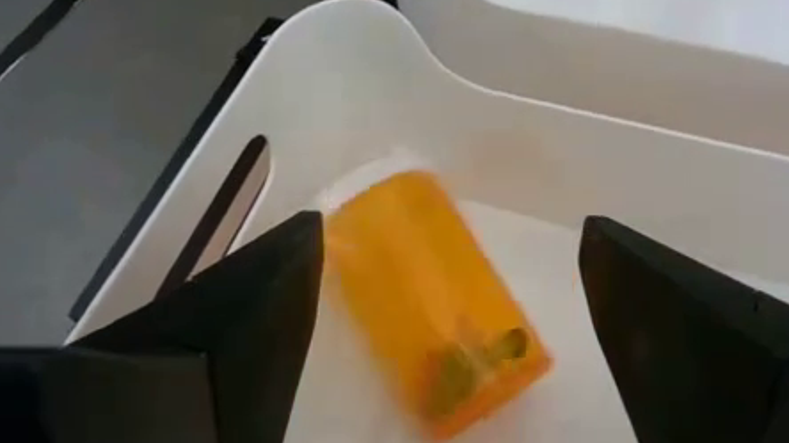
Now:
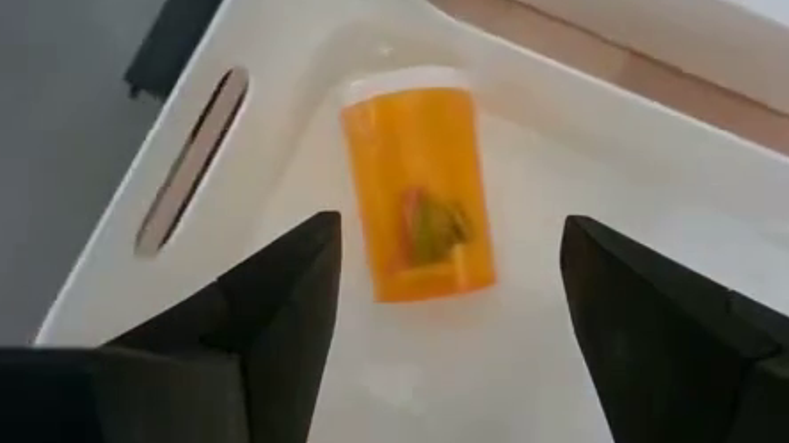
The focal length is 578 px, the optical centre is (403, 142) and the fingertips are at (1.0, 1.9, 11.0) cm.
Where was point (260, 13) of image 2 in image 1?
[286, 80]
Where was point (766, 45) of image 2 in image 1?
[763, 88]
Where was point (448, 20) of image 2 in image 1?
[460, 81]
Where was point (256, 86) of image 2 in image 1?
[275, 171]
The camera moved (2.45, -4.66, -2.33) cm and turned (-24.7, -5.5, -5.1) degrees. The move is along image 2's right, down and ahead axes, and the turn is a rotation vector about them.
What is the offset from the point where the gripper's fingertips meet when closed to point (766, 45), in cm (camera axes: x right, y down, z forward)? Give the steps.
In image 1: (763, 88)
Lens distortion: small
Corrected for the turn = (763, 88) rotated by (24.7, 5.5, 5.1) degrees = (922, -162)
Disparity in y = -162 − 45 = -207 px
Pixels from centre = -162 − 142 = -304 px
Depth = (focal length × move down − pixels from centre × move ahead) ÷ disparity = (578 × (-4.66) − (-304) × (-2.33)) ÷ (-207) = (-2693.48 − 708.32) ÷ (-207) = -3401.8 ÷ (-207) = 16.4 cm
Right of the camera = (x − centre x) × depth ÷ focal length = (766 − 403) × 16.4 ÷ 578 = 10.3 cm
Down from the camera = (y − centre y) × depth ÷ focal length = (45 − 142) × 16.4 ÷ 578 = -2.8 cm
From the fingertips = (right, down, depth) − fingertips = (10.3, -2.8, 16.4) − (1.0, 1.9, 11.0) = (9.3, -4.7, 5.4) cm
Between the fingers? no
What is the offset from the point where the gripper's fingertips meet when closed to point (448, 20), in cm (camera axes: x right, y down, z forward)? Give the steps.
In image 1: (460, 81)
Lens distortion: small
Corrected for the turn = (460, 81) rotated by (24.7, 5.5, 5.1) degrees = (550, -195)
Disparity in y = -195 − 20 = -215 px
Pixels from centre = -195 − 142 = -337 px
Depth = (focal length × move down − pixels from centre × move ahead) ÷ disparity = (578 × (-4.66) − (-337) × (-2.33)) ÷ (-215) = (-2693.48 − 785.21) ÷ (-215) = -3478.69 ÷ (-215) = 16.2 cm
Right of the camera = (x − centre x) × depth ÷ focal length = (448 − 403) × 16.2 ÷ 578 = 1.3 cm
Down from the camera = (y − centre y) × depth ÷ focal length = (20 − 142) × 16.2 ÷ 578 = -3.4 cm
From the fingertips = (right, down, depth) − fingertips = (1.3, -3.4, 16.2) − (1.0, 1.9, 11.0) = (0.3, -5.3, 5.2) cm
Between the fingers? no
